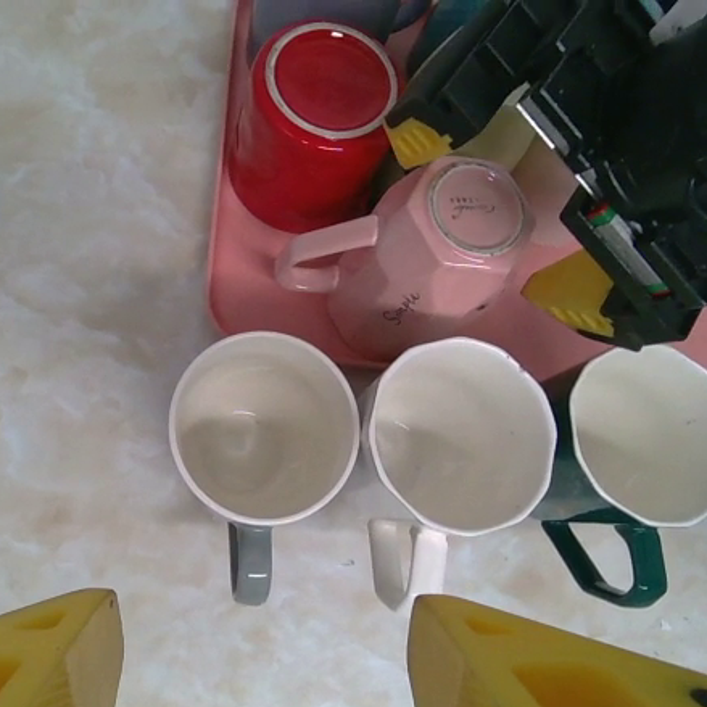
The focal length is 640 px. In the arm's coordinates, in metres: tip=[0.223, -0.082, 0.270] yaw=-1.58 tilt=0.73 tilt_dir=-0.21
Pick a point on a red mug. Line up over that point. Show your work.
Red mug: pixel (313, 121)
Going straight down, the gripper lands at: (180, 574)
Gap right in the picture ≈ 0.053 m
Gap up in the picture ≈ 0.219 m
Picture right, in the arm's axes = (cos(yaw), sin(yaw)) = (cos(-1.58), sin(-1.58)) = (-0.009, -1.000)
Picture up, in the arm's axes = (-sin(yaw), cos(yaw)) = (1.000, -0.009)
Move = gap right × picture right + gap up × picture up = 0.053 × (-0.009, -1.000) + 0.219 × (1.000, -0.009) = (0.219, -0.055) m
New position = tip + move = (0.223, -0.082) + (0.219, -0.055) = (0.442, -0.137) m
Distance to move = √(0.219² + (-0.055)²) = 0.226 m
Lined up before moving (within 0.02 m)? 0.226 ≥ 0.02, so no
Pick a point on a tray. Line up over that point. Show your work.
Tray: pixel (242, 308)
Going straight down, the gripper lands at: (180, 574)
Gap right in the picture ≈ 0.032 m
Gap up in the picture ≈ 0.152 m
Picture right, in the arm's axes = (cos(yaw), sin(yaw)) = (cos(-1.58), sin(-1.58)) = (-0.009, -1.000)
Picture up, in the arm's axes = (-sin(yaw), cos(yaw)) = (1.000, -0.009)
Move = gap right × picture right + gap up × picture up = 0.032 × (-0.009, -1.000) + 0.152 × (1.000, -0.009) = (0.152, -0.033) m
New position = tip + move = (0.223, -0.082) + (0.152, -0.033) = (0.375, -0.115) m
Distance to move = √(0.152² + (-0.033)²) = 0.156 m
Lined up before moving (within 0.02 m)? 0.156 ≥ 0.02, so no
